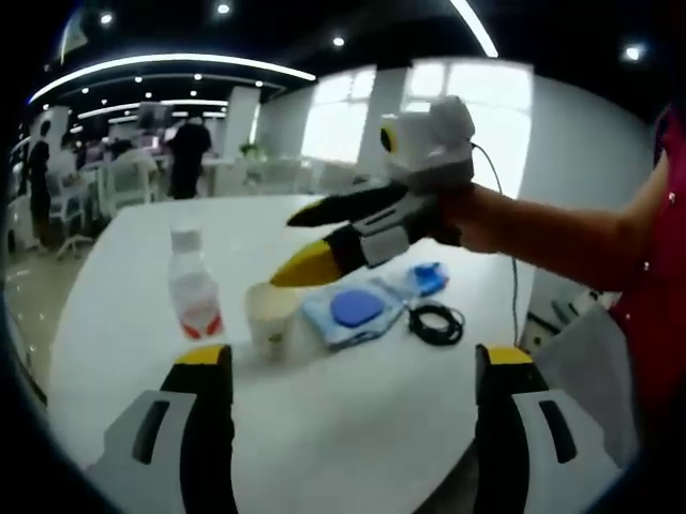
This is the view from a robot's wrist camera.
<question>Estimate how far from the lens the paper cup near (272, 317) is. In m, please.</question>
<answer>It's about 0.235 meters away.</answer>
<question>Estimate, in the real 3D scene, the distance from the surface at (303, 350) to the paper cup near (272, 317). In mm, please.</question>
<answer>Just about 87 millimeters.</answer>
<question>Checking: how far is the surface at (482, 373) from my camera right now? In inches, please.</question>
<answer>It's about 3.0 inches away.</answer>
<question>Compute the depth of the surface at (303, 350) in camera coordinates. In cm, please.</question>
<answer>Somewhere near 28.9 centimeters.</answer>
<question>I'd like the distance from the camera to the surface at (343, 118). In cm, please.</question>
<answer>About 351.7 centimeters.</answer>
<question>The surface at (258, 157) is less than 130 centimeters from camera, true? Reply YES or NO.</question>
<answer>NO</answer>
